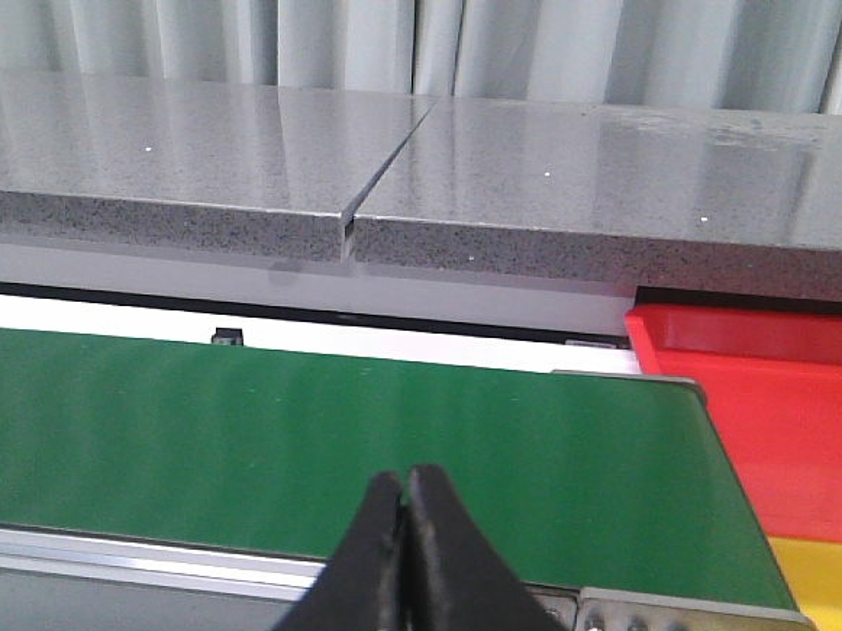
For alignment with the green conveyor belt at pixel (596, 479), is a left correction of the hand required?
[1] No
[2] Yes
1
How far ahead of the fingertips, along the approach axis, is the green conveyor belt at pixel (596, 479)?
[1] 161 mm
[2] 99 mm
1
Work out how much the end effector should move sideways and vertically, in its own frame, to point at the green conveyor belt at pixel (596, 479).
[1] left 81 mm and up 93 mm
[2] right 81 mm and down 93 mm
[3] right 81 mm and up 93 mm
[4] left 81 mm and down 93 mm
2
